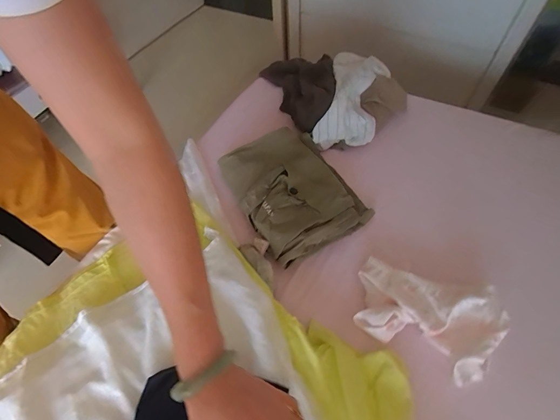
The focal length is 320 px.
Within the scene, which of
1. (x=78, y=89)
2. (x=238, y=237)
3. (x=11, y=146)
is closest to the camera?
(x=78, y=89)

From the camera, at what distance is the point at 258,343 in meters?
0.44

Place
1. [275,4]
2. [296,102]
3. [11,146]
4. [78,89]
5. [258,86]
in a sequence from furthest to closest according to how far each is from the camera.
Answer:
[275,4], [258,86], [296,102], [11,146], [78,89]

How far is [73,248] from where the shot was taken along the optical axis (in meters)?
0.64

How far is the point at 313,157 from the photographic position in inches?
25.88

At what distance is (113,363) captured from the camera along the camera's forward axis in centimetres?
44.1

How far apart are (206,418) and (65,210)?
411mm

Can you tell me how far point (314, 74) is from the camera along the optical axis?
0.71 meters

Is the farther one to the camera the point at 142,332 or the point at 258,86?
the point at 258,86

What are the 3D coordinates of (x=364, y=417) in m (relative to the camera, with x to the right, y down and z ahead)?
(0.107, 0.261, 0.401)

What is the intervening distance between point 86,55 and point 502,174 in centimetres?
99.6

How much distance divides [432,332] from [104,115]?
1.646 feet

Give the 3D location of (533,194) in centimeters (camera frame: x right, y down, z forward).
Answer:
(68.9, -4.2, 86.3)

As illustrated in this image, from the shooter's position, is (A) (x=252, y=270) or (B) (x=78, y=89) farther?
(A) (x=252, y=270)

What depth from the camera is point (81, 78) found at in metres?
0.24

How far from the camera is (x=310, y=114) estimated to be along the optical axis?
662mm

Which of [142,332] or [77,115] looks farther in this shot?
[142,332]

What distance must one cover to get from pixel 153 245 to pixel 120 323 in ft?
0.87

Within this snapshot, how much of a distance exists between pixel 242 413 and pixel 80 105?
0.29 metres

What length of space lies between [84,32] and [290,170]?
429 mm

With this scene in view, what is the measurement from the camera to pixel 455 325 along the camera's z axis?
490 millimetres

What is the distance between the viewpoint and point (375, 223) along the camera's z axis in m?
1.15

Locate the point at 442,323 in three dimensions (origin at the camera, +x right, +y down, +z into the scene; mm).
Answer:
(242, 168, 473)
